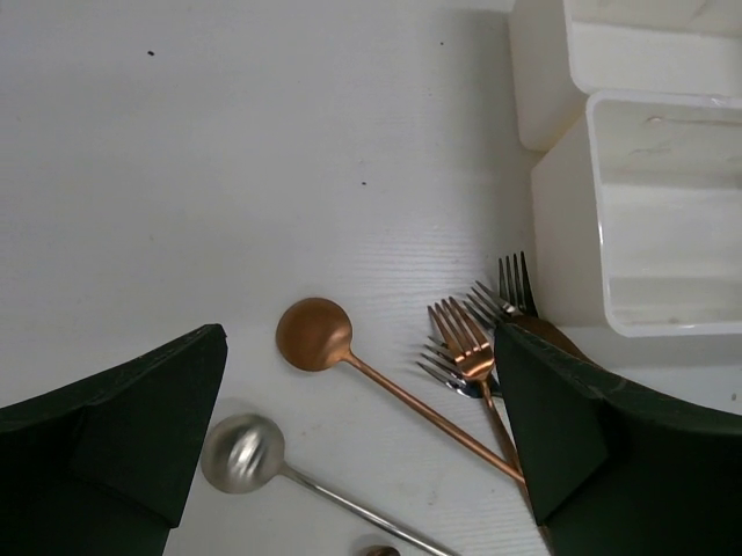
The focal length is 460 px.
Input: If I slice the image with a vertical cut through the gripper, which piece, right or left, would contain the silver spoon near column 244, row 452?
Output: left
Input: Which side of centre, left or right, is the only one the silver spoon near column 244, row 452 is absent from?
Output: right
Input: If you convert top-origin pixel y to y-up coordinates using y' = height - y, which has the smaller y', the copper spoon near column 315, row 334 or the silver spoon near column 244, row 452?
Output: the silver spoon
